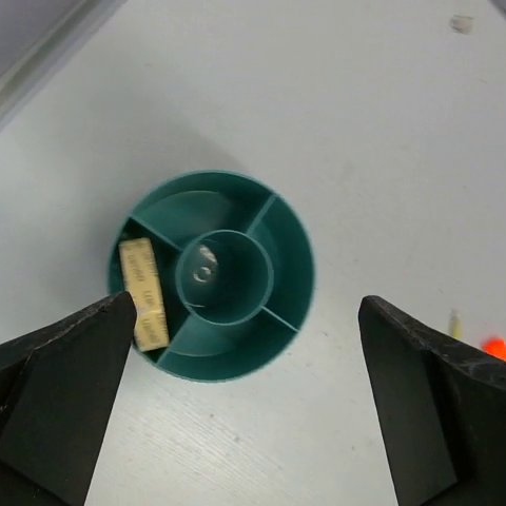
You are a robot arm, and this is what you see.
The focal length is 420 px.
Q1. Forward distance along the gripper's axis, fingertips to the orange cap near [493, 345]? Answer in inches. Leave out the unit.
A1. 5.5

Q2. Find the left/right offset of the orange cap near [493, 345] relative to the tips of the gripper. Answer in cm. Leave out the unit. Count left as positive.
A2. -27.3

